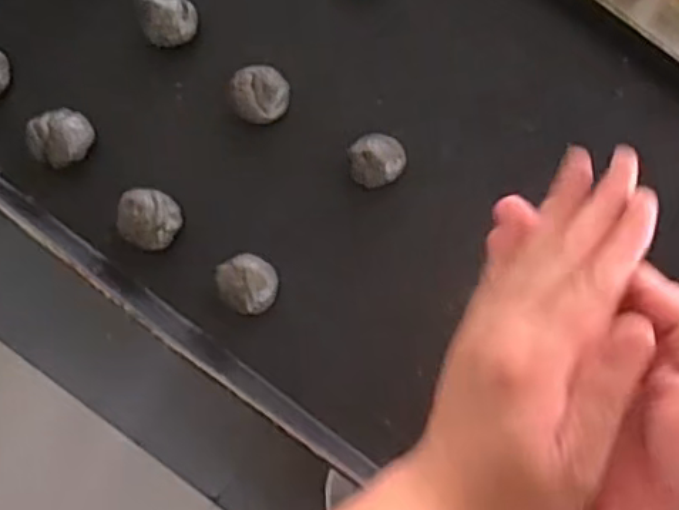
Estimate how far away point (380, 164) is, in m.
0.60
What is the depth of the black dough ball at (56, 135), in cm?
60.4
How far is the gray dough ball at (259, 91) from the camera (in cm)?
61.6
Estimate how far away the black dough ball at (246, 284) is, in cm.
59.5
